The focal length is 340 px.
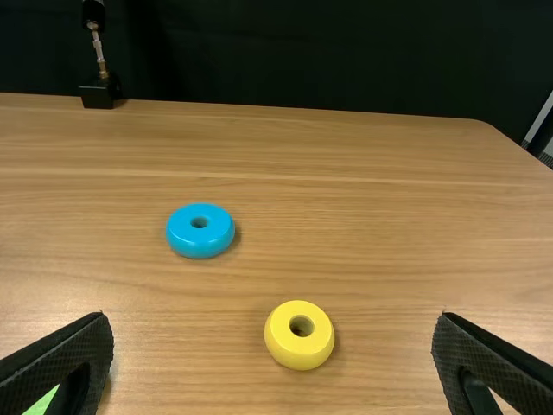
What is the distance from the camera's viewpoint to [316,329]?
0.753 feet

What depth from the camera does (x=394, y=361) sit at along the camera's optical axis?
0.24m

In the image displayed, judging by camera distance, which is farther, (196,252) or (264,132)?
(264,132)

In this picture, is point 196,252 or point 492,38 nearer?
point 196,252

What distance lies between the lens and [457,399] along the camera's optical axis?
0.08 m

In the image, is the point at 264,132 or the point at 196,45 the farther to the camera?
the point at 196,45

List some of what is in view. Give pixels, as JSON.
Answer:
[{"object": "yellow ring", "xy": [298, 335]}]

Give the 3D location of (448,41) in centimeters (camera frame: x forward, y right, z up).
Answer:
(63.3, 33.9, 31.9)

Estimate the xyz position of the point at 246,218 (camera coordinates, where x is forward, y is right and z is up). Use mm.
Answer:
(351, -25, -10)

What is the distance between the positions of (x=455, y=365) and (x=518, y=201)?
0.43 m

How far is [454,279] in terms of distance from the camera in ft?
1.00

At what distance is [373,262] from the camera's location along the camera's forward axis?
1.035 ft

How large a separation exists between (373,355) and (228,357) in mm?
104

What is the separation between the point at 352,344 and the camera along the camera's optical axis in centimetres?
24.7

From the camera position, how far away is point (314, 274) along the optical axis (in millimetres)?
298

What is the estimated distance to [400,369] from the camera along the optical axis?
0.23m

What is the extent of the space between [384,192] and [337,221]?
0.302 feet

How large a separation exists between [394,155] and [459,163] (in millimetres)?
95
